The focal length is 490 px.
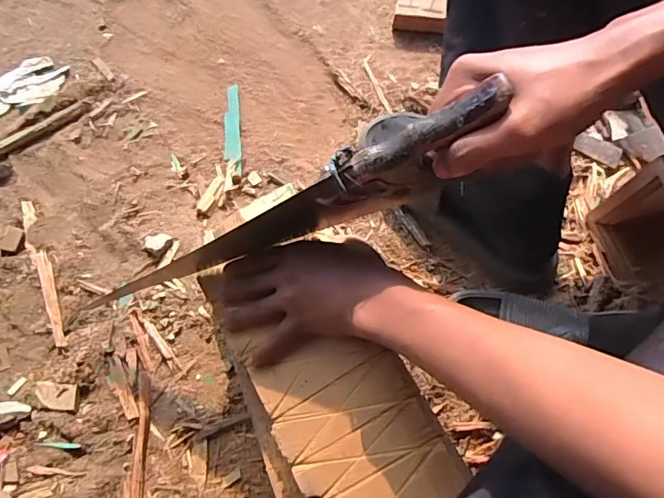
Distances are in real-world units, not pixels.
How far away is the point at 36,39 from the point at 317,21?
39.1 centimetres

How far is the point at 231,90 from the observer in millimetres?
639

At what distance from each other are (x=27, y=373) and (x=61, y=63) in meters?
0.411

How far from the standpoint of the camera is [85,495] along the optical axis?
1.661ft

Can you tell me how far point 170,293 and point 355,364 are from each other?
0.274 meters

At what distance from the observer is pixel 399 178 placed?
312 mm

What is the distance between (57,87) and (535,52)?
623mm

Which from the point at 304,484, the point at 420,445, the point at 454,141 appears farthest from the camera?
the point at 304,484

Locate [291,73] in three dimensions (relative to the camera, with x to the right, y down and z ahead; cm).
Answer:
(-5.4, -23.4, 65.3)

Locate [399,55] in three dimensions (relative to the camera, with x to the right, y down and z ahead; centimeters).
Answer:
(9.0, -25.9, 65.5)

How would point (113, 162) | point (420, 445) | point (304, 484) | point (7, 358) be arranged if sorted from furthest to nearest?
1. point (113, 162)
2. point (7, 358)
3. point (304, 484)
4. point (420, 445)

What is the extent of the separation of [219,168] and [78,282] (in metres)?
0.216

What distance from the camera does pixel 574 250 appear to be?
561mm

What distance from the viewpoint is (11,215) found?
60.8 centimetres

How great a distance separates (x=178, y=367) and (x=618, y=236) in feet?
1.677

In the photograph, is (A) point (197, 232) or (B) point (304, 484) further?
(A) point (197, 232)

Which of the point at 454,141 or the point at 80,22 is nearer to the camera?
the point at 454,141

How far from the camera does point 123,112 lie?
64.3 centimetres

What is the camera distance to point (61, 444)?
52.7 cm

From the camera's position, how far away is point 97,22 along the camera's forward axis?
682mm

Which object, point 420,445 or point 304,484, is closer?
point 420,445

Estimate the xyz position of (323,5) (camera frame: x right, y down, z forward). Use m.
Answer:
(-0.011, -0.340, 0.683)

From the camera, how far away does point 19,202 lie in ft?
2.009
